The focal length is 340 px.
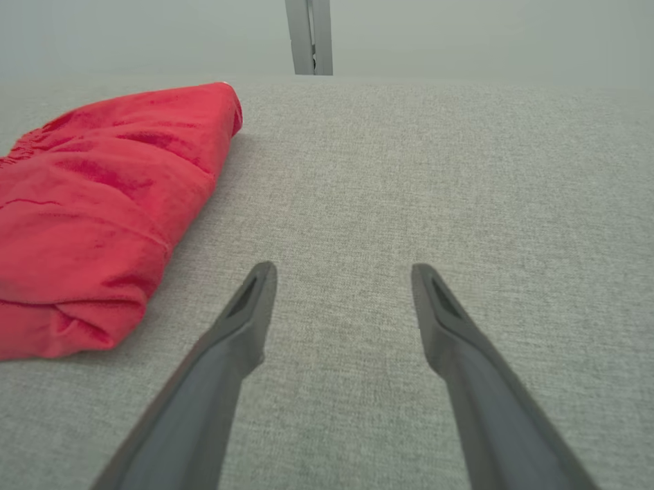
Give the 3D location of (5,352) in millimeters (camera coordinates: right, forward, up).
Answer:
(-139, 144, -46)

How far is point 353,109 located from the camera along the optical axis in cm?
28.2

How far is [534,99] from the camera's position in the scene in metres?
0.290

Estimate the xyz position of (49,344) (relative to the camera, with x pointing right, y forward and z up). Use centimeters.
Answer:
(-11.2, 13.7, -4.0)

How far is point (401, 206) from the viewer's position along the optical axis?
193 millimetres

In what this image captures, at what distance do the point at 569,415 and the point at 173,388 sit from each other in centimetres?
13.4

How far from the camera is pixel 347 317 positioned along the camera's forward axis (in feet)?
0.493

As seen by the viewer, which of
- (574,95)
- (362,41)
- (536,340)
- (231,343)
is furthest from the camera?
(362,41)

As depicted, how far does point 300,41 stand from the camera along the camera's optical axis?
24.22 inches

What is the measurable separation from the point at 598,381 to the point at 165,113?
0.247 m

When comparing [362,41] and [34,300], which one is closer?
[34,300]

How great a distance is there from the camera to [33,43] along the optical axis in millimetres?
701

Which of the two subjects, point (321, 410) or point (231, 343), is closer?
point (231, 343)

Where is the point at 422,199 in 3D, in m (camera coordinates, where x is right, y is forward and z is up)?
(0.056, 0.197, 0.026)

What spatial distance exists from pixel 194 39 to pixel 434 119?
58.7cm

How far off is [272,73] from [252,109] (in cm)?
43.5

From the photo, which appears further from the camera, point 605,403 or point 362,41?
point 362,41

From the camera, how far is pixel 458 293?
0.154 meters

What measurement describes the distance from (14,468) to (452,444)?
16.2 centimetres

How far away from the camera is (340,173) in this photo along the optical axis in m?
0.218

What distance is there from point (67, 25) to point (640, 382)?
96.9cm

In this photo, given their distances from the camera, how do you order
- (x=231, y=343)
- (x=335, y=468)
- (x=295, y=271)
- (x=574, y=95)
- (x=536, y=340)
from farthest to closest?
1. (x=574, y=95)
2. (x=295, y=271)
3. (x=536, y=340)
4. (x=335, y=468)
5. (x=231, y=343)

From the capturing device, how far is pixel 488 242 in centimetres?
17.3
